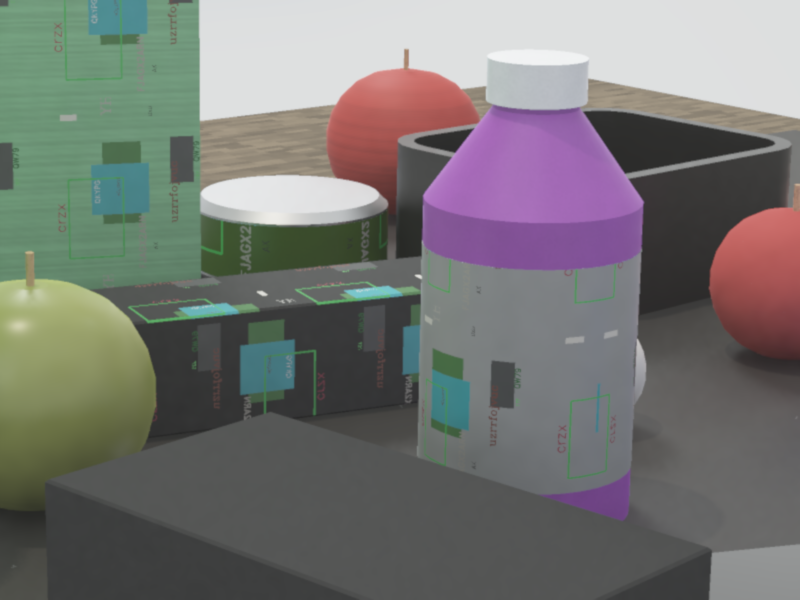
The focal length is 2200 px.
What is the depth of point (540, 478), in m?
0.649
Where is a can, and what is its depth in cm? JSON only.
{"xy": [290, 224], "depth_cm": 91.5}
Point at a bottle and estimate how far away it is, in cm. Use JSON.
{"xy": [532, 294], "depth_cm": 63.4}
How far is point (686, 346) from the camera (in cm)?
86.1
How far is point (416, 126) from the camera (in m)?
1.036
